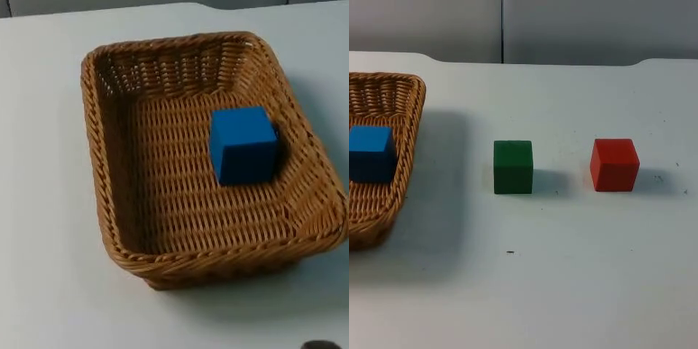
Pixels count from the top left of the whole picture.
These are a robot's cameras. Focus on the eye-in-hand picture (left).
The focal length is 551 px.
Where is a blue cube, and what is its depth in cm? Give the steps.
Position in the image: (244, 144)
Edges: (242, 108), (246, 184)
Apparent size = √((246 − 242)² + (184 − 108)²) = 76 px
Actual size ≈ 7.1 cm
Depth = focal length × actual size ÷ apparent size = 551 × 7.1 ÷ 76 = 51.5 cm
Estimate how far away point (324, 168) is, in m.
0.466
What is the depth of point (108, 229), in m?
0.430
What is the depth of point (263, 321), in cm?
45.1
